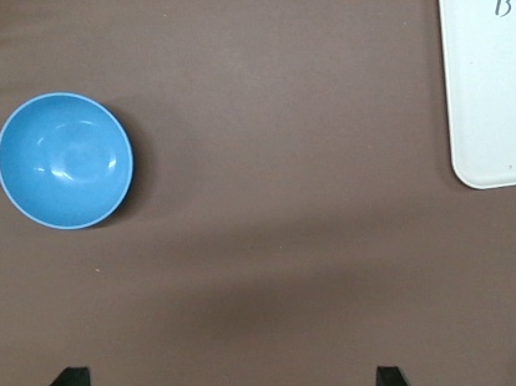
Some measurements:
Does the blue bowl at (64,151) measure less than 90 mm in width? No
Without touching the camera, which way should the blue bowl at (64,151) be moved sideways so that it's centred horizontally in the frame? Right
